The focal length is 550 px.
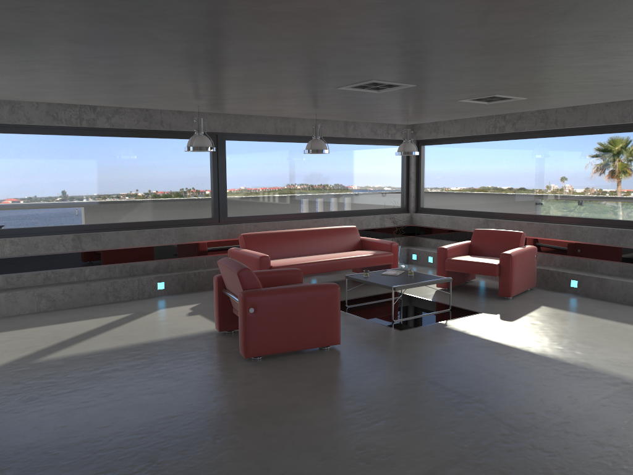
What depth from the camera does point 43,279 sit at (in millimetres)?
7522

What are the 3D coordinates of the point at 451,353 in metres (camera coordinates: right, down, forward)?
(1.34, 1.15, 5.44)

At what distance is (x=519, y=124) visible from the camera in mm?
9076

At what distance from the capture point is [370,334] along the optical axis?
6.09 meters

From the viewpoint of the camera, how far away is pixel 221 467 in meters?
3.35

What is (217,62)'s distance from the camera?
423 centimetres

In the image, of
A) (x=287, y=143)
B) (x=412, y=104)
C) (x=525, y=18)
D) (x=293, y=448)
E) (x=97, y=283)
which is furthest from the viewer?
(x=287, y=143)

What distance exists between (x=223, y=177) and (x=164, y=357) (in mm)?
4198

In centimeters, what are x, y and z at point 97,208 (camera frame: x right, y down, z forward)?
(-318, -43, 798)

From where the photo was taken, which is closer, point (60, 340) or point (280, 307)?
point (280, 307)

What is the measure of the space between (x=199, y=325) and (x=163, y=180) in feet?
9.62

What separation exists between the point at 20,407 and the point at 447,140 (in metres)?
8.56

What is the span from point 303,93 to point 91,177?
3762 mm

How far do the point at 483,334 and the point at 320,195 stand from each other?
4843 mm

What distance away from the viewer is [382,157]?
1095 centimetres

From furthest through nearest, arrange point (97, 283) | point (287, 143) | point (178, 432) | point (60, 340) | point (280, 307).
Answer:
point (287, 143)
point (97, 283)
point (60, 340)
point (280, 307)
point (178, 432)

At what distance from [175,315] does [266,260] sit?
1.43 m

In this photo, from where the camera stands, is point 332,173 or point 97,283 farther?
point 332,173

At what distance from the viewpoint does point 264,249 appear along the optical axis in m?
8.44

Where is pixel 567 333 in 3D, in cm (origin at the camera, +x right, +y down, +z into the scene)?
(279, 107, 608)

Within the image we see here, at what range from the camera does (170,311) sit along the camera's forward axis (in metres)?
7.21

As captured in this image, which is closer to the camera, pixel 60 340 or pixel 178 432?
pixel 178 432

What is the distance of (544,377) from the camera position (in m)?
4.78
